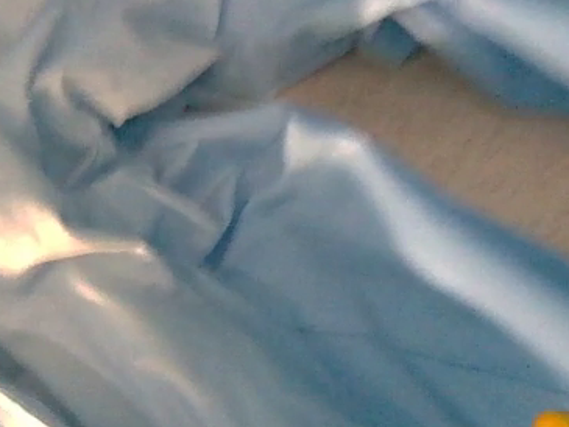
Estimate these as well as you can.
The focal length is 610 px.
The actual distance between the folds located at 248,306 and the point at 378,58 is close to 0.155 meters.
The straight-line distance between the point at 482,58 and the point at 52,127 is 0.183 meters.
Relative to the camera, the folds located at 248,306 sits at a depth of 0.235 meters.
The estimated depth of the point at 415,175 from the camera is 0.234 meters.
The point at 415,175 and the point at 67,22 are 0.153 meters apart.
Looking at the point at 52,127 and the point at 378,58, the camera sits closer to the point at 52,127.
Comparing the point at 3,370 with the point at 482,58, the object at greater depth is the point at 482,58.
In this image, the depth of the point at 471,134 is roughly 0.297 meters.
